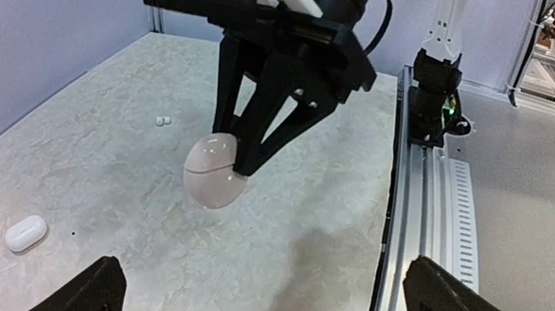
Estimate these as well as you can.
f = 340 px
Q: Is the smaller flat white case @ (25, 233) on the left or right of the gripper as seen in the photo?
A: left
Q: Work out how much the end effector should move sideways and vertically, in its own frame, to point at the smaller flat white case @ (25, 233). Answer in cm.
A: left 31.5 cm, then down 21.3 cm
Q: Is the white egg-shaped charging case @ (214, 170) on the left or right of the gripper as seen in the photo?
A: left
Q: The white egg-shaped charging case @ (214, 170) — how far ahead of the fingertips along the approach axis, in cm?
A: 10.3 cm
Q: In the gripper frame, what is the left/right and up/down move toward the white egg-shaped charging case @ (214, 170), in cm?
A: left 3.0 cm, then down 3.2 cm
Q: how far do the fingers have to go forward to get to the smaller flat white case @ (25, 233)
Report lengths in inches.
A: 7.3 in
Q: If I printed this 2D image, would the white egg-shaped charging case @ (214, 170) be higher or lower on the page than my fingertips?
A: higher
